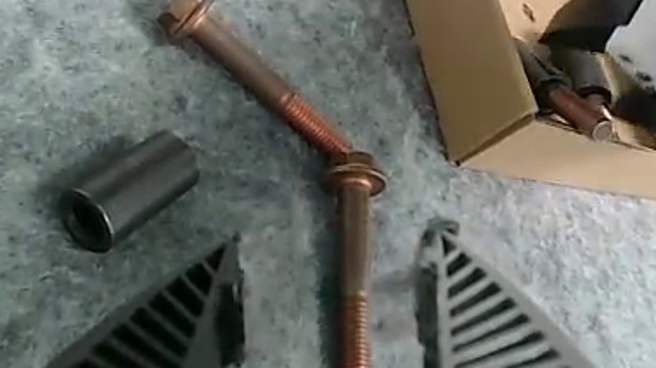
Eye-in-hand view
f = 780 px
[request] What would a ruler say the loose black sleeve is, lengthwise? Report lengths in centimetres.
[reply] Judging from the image, the loose black sleeve is about 4 centimetres long.
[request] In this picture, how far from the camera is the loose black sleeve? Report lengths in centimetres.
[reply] From the viewpoint of this photo, the loose black sleeve is 19 centimetres away.
